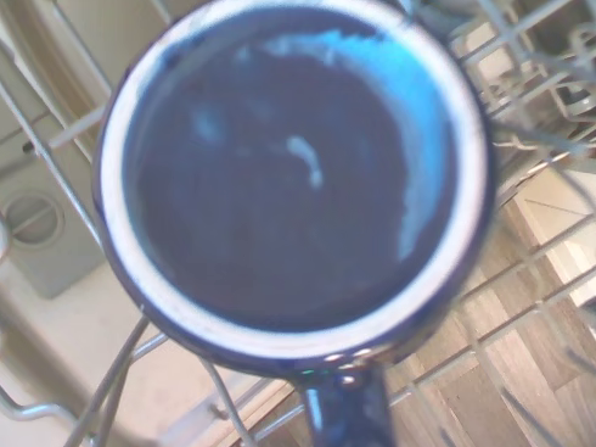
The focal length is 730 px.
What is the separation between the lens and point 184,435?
1.725 feet

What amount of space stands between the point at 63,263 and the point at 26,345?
58 mm

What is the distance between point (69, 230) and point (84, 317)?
0.06 metres

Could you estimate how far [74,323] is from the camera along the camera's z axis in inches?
19.60

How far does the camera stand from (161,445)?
1.708 ft

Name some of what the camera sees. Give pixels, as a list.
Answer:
- mug (287, 166)

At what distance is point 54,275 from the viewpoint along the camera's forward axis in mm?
491

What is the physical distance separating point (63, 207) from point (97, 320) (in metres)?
0.08

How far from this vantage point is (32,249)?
1.591 feet

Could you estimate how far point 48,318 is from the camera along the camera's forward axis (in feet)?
1.61

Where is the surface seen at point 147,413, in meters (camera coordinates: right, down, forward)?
(-0.107, 0.135, 0.516)

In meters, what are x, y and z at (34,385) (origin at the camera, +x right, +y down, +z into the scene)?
(-0.173, 0.106, 0.479)

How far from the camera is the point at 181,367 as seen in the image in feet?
1.71

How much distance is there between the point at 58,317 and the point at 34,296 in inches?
0.84

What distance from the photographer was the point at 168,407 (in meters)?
0.52
